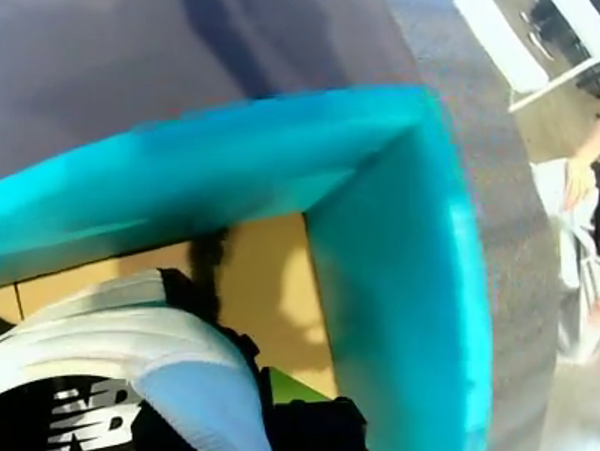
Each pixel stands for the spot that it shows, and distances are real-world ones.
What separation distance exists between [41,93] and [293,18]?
0.219 meters

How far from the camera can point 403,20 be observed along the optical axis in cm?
25.1

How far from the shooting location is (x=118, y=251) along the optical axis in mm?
161

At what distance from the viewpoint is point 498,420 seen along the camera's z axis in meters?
0.223

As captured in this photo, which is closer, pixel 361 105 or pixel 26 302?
pixel 361 105

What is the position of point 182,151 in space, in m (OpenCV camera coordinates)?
(-0.023, -0.015, 0.060)

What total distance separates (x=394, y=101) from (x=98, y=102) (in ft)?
0.706

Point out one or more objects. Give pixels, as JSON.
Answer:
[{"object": "sneaker", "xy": [72, 391]}]

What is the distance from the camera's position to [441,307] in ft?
0.248

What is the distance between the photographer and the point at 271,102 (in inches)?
2.47

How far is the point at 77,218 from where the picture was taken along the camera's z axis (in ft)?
0.252

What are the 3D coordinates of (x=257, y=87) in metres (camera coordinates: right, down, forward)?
(-0.027, -0.099, 0.211)

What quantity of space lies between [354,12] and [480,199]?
19.5 centimetres

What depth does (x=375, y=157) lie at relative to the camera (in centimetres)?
9.6

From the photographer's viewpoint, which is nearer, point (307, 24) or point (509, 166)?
point (307, 24)

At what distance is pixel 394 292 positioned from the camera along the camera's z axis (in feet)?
0.329

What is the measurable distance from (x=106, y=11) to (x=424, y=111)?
28.8 centimetres

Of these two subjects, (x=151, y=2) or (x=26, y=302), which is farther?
(x=151, y=2)
